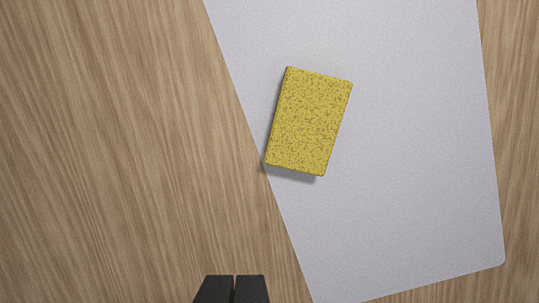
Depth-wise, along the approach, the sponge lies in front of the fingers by 19.9 cm.
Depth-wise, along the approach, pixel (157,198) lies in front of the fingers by 23.0 cm.
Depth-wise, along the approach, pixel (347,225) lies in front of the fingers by 22.9 cm.
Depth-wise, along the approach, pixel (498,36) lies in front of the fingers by 22.7 cm.
